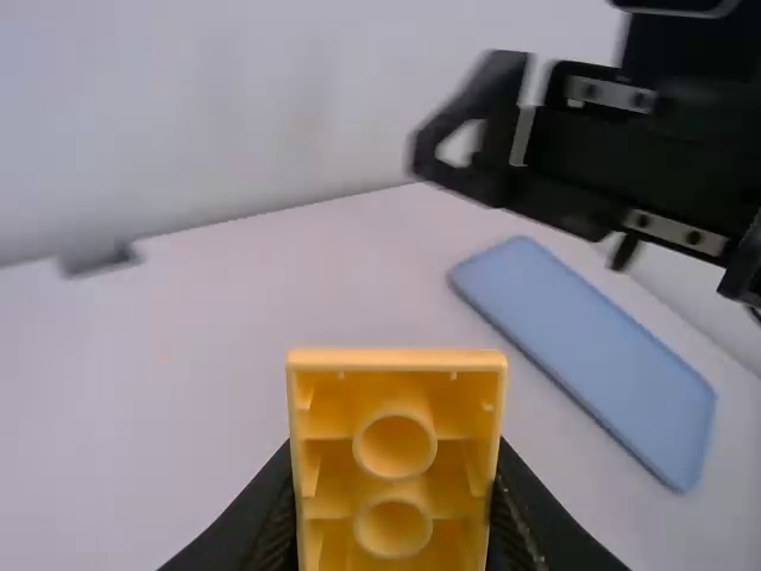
measured fingertip distance to the yellow block at (395,477) - 18 millimeters
